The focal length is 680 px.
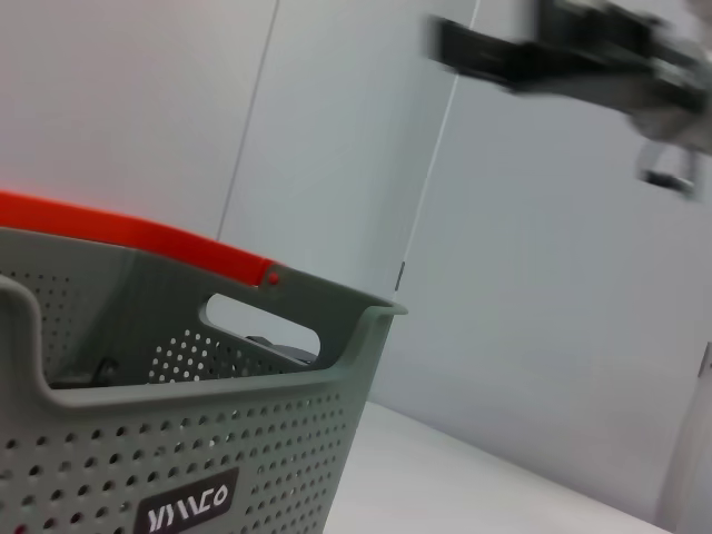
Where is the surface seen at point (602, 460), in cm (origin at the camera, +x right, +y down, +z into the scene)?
(31.2, 23.3, 84.1)

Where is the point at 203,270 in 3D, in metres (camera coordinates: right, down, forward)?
(-0.113, 0.000, 0.527)

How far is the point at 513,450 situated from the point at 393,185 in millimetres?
379

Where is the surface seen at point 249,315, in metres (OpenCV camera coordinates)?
(-0.108, 0.048, 0.736)

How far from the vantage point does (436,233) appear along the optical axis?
0.94 meters

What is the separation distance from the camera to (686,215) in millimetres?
814

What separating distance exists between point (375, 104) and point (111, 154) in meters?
0.37

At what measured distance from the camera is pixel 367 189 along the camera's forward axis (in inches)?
32.77

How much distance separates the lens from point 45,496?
0.742ft

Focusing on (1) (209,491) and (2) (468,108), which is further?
(2) (468,108)

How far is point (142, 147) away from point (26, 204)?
0.11 m

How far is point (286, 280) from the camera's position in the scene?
492 mm

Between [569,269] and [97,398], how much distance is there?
0.74 meters

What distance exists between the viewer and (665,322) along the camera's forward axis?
0.82 metres

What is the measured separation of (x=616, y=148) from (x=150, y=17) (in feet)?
1.93

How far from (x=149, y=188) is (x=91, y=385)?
162 millimetres

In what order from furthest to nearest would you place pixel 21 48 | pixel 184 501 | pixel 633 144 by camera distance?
pixel 633 144 → pixel 21 48 → pixel 184 501

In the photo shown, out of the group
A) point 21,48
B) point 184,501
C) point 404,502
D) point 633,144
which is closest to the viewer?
point 184,501

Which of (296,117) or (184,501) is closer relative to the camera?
(184,501)

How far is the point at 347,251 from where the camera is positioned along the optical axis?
2.722ft

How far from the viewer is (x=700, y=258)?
806 mm

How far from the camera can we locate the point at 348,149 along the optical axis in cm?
77.4
